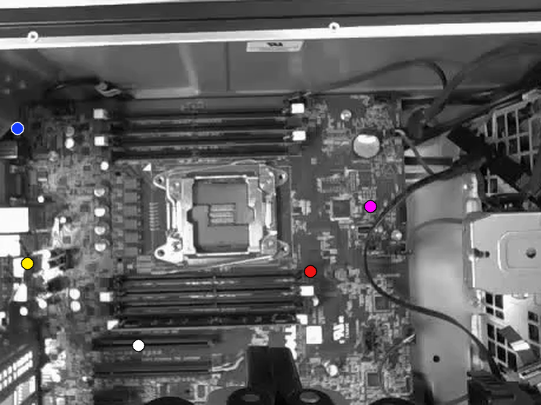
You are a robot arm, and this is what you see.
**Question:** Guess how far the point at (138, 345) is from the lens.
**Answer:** about 13.7 inches

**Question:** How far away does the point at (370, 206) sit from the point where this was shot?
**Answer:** about 14.3 inches

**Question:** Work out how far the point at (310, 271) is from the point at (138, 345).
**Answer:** about 5.6 inches

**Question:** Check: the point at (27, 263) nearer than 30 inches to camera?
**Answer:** yes

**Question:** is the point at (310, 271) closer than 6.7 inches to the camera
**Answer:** no

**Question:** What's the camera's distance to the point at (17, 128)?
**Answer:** about 13.0 inches

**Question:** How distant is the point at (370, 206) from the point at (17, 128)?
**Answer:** about 10.8 inches

